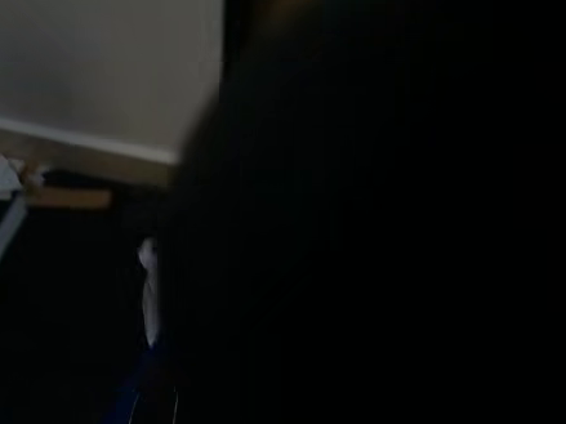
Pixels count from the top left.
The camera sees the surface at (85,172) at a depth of 82.1 centimeters.
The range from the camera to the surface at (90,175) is 82.8 centimeters.
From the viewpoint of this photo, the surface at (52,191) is 80.7 centimeters away.
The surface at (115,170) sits 80.7 centimeters from the camera.
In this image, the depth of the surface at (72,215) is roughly 79.8 centimeters.
